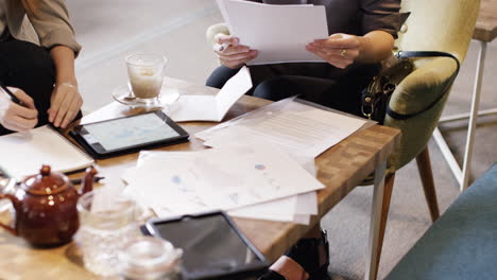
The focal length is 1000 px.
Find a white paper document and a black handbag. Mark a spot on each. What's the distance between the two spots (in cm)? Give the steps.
White paper document: at (218, 179), depth ≈ 162.5 cm
Black handbag: at (391, 82), depth ≈ 209.8 cm
Offset in the image plane ≈ 39.4 cm
Depth offset = 209.8 − 162.5 = 47.3 cm
Distance = √(offset in the image plane² + depth offset²) = √(39.4² + 47.3²) = 61.6 cm
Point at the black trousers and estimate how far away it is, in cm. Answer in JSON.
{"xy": [306, 83], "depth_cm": 210.6}
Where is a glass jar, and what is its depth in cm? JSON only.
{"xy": [104, 230], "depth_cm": 144.5}
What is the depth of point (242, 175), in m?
1.64
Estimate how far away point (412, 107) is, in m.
2.05
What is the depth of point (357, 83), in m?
2.11
